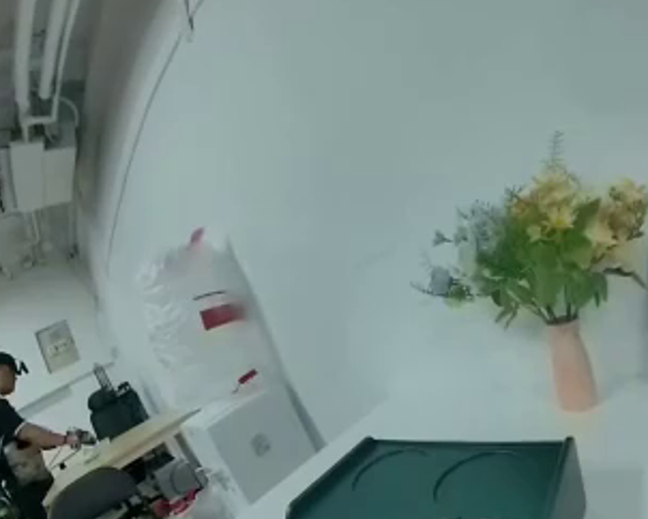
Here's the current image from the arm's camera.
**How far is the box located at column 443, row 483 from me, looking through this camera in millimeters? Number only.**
210

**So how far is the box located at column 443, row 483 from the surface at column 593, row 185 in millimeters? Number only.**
418

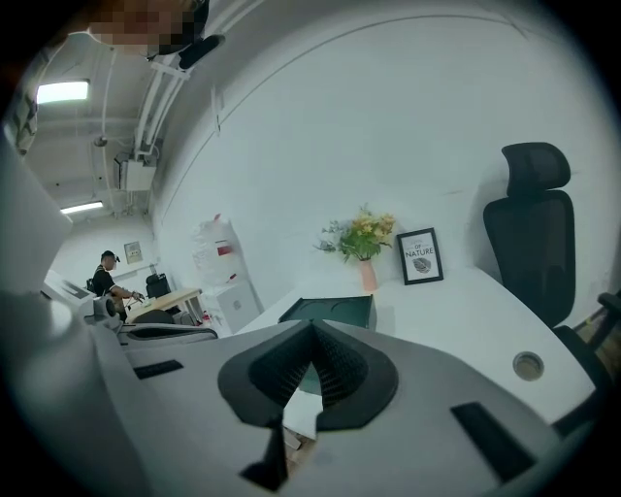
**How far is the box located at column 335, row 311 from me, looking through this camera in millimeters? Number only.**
373

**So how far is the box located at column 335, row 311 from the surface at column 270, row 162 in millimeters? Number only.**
810

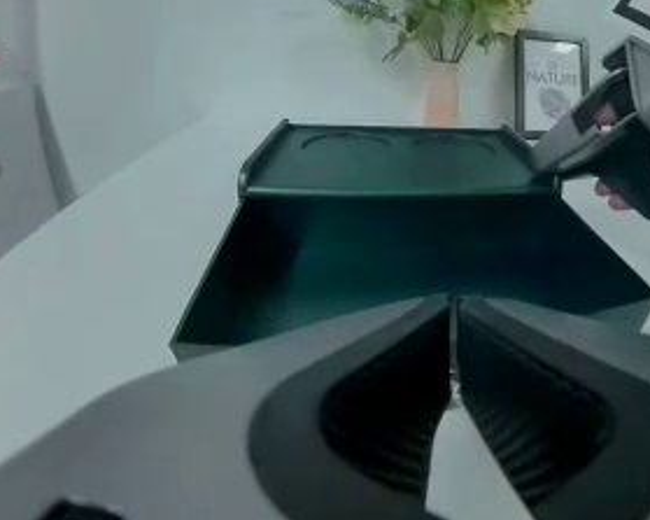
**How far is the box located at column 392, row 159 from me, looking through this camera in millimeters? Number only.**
287

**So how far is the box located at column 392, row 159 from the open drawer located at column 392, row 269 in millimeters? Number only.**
92

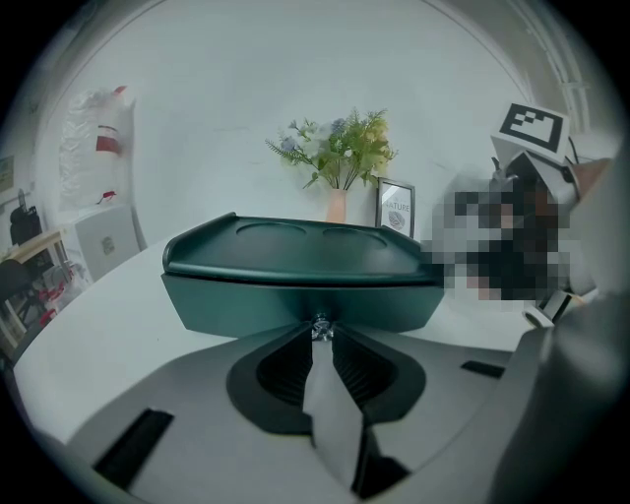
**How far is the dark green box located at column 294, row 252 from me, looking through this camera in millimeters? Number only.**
132

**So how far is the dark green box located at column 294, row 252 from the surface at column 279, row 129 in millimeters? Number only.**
438

